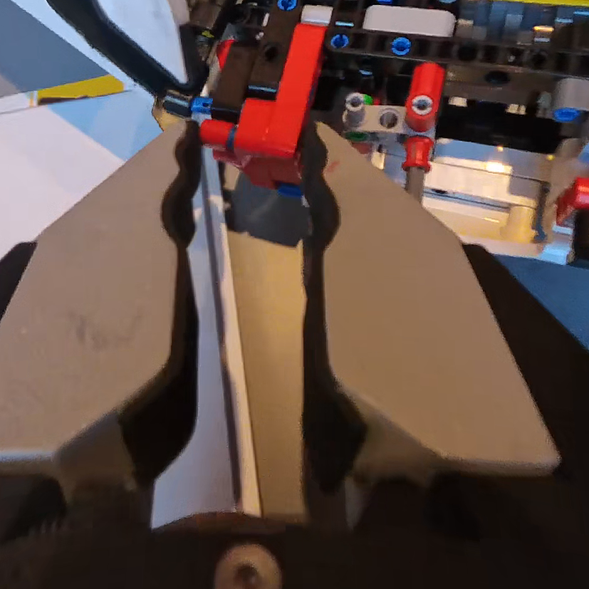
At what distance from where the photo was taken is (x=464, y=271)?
9.1 cm

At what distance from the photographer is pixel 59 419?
0.070 metres

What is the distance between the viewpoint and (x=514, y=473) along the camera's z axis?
69 mm

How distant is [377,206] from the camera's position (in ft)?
0.335

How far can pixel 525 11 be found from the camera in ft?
0.468

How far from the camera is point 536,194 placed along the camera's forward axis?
0.151 metres

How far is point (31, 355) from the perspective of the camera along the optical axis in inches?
2.98

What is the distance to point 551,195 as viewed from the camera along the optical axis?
0.145 metres

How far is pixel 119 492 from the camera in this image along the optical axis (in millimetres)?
63
